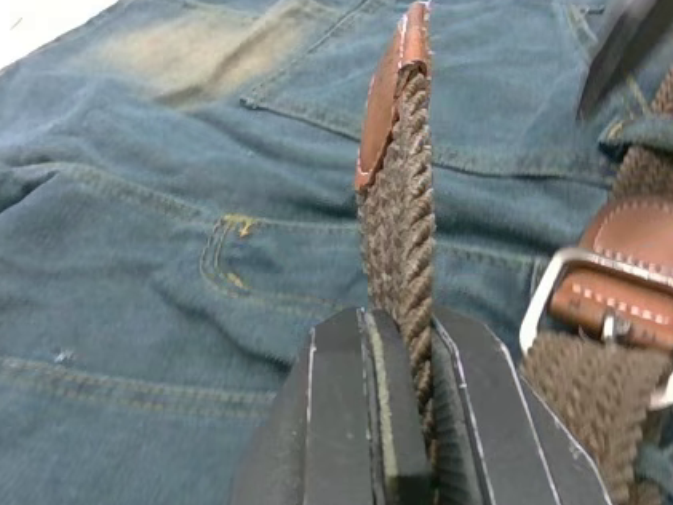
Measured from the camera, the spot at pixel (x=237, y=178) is 293 millimeters away.
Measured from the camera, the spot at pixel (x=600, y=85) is 190 millimeters away.
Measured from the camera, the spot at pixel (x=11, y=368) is 236 millimeters away.
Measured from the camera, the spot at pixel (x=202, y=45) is 418 millimeters away.
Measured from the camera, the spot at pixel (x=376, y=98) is 120 millimeters away.
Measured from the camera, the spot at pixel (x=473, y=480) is 59 millimeters away.
